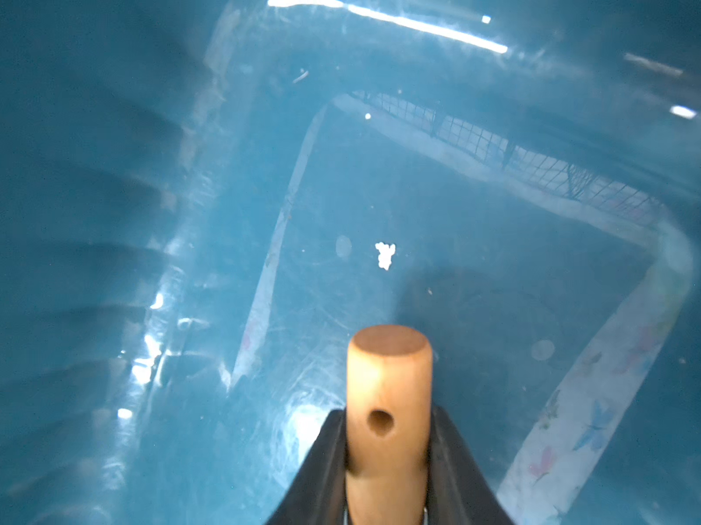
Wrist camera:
camera depth of point column 334, row 242 (centimeters)	10.1
point column 579, row 337 camera depth (centimeters)	8.2
point column 129, row 362 z-depth (centimeters)	12.5
point column 530, row 412 camera depth (centimeters)	8.8
distance from camera to point column 458, row 181 (centimeters)	8.9
point column 392, row 335 camera depth (centimeters)	7.8
